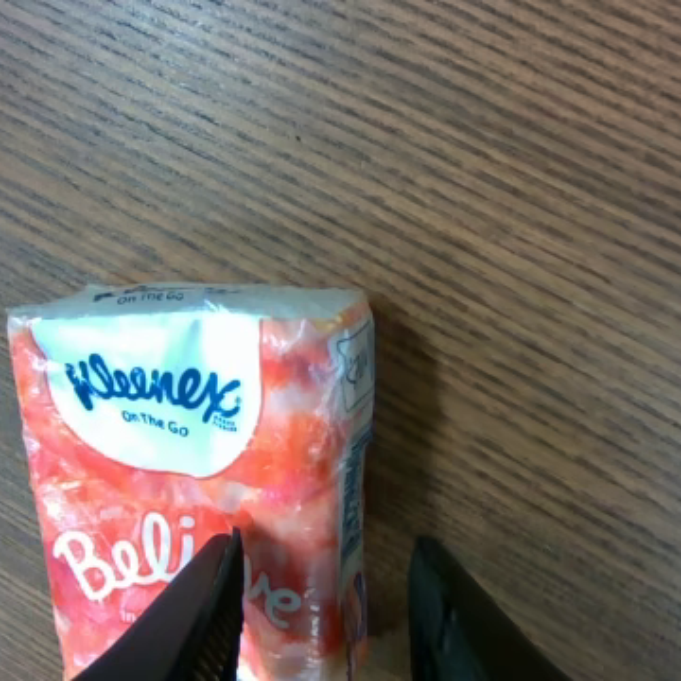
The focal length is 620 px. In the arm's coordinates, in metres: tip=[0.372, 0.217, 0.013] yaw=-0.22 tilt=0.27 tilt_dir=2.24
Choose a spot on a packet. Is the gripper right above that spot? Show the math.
Packet: pixel (193, 386)
Where the gripper would land: (324, 564)
Offset right in the image ≈ -0.019 m
Offset up in the image ≈ 0.029 m
Image right, in the arm's axes = (cos(yaw), sin(yaw)) = (cos(-0.22), sin(-0.22)) = (0.976, -0.218)
Image up, in the arm's axes = (-sin(yaw), cos(yaw)) = (0.218, 0.976)
Move = offset right · image right + offset up · image up = -0.019 · (0.976, -0.218) + 0.029 · (0.218, 0.976) = (-0.012, 0.032) m
Goal = tip + move = (0.372, 0.217) + (-0.012, 0.032) = (0.360, 0.249) m
Distance to move = √((-0.012)² + 0.032²) = 0.034 m
Lined up (within 0.02 m)? 0.034 ≥ 0.02, so no
